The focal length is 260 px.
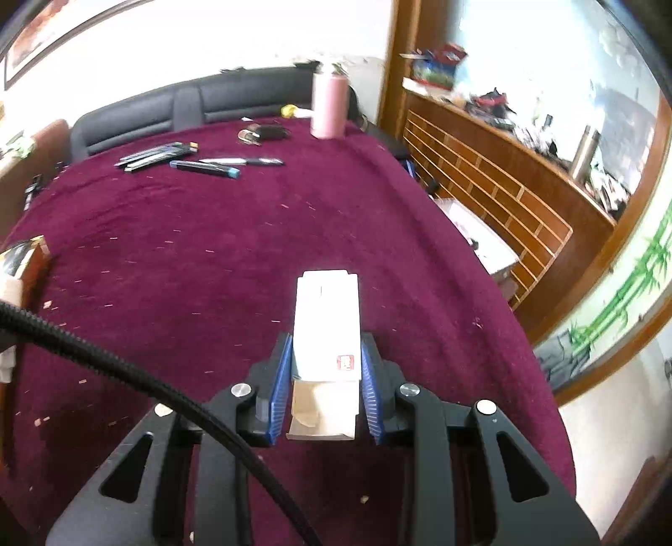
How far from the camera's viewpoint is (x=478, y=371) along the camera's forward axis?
0.179 meters

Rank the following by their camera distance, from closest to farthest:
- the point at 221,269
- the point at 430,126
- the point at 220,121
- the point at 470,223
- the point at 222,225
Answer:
the point at 221,269, the point at 222,225, the point at 470,223, the point at 430,126, the point at 220,121

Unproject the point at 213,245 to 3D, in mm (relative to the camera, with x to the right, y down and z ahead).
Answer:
(-115, -33, 256)

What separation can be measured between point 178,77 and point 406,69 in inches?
51.74

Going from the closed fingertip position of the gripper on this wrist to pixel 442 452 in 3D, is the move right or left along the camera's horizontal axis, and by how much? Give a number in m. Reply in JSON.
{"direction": "right", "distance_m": 0.030}

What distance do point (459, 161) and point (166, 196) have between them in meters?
0.930

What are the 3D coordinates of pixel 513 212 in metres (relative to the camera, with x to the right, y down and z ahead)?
(0.595, -0.200, 0.628)

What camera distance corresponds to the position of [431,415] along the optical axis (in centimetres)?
6.5

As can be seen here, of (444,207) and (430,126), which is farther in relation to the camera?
(430,126)

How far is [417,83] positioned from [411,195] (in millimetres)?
1025

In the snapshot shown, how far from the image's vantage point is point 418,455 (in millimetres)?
51

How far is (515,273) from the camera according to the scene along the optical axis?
0.674 m

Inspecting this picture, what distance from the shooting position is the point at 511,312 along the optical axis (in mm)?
219

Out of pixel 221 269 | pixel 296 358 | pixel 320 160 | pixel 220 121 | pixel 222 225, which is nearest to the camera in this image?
pixel 296 358

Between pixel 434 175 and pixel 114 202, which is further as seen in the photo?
pixel 434 175

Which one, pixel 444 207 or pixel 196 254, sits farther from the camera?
pixel 444 207

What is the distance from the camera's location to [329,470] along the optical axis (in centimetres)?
13.0

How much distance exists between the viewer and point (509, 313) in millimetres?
219

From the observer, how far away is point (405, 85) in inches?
39.74

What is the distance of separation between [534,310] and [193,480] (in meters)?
0.926

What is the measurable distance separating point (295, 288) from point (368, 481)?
0.543ft

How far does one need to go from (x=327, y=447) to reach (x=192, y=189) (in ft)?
1.187

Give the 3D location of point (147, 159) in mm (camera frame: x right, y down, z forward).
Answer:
(-342, -228, 384)

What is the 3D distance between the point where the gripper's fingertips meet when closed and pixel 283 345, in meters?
0.030

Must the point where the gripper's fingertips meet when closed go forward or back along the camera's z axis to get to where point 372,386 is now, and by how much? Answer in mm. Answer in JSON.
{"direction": "back", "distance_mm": 46}

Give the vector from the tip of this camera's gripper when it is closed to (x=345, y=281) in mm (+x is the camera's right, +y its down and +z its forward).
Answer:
(11, -34, 2)

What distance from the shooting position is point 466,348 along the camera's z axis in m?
0.193
